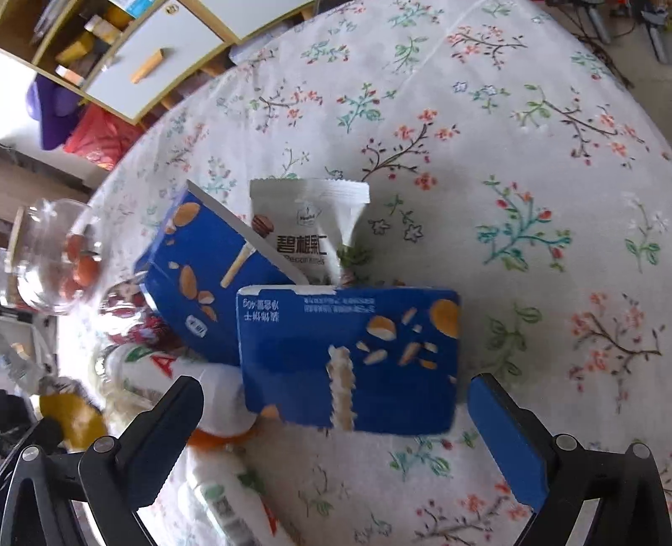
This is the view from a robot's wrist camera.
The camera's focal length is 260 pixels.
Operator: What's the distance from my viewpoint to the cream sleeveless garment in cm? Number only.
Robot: no cream sleeveless garment in this image
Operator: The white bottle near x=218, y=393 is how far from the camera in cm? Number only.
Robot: 13.1
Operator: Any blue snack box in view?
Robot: yes
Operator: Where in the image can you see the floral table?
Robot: x=524, y=175
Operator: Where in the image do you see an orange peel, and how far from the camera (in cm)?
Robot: no orange peel visible
